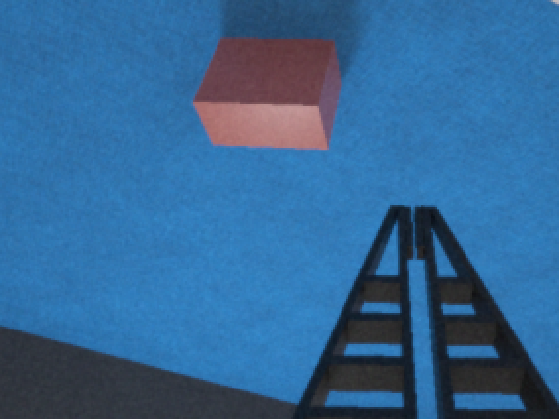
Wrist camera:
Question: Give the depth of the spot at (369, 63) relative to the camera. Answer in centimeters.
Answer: 31.4 cm

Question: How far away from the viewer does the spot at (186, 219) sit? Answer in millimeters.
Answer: 537 mm

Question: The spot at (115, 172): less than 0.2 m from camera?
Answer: no

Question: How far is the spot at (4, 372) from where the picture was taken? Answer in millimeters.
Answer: 943 mm

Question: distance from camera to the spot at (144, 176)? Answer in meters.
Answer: 0.484 m

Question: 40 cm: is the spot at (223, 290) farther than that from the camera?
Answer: yes

